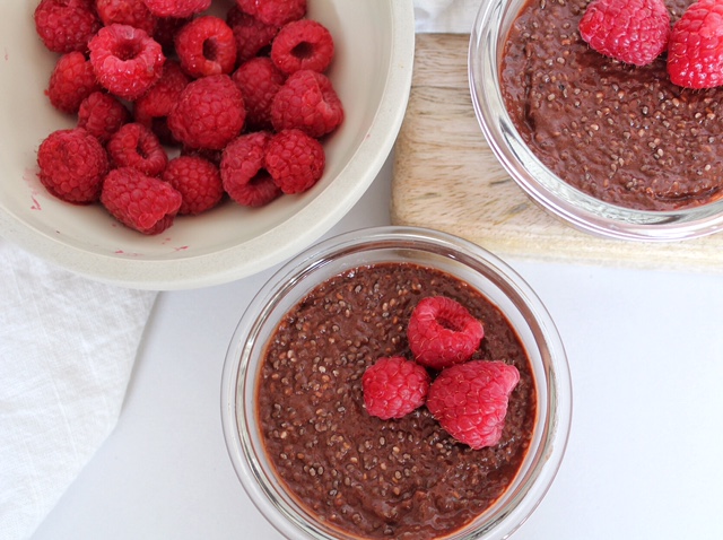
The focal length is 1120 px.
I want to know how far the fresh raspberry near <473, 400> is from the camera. around 30.0 centimetres
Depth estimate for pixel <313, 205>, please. around 29.7 centimetres
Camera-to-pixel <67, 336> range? around 34.9 centimetres
